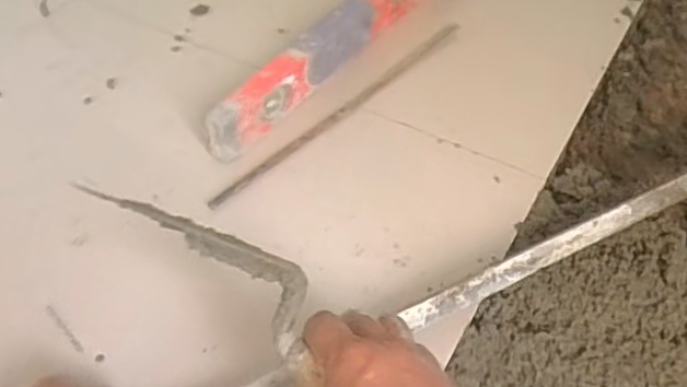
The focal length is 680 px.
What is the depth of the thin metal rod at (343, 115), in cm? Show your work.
Endpoints: (211, 207), (458, 25)
Physical size ≈ 31.5 cm
Size in pixels = √((458 − 211)² + (207 − 25)²) = 307 px
Distance = focal length × physical size / size in pixels = 680 × 31.5 / 307 = 69.8 cm
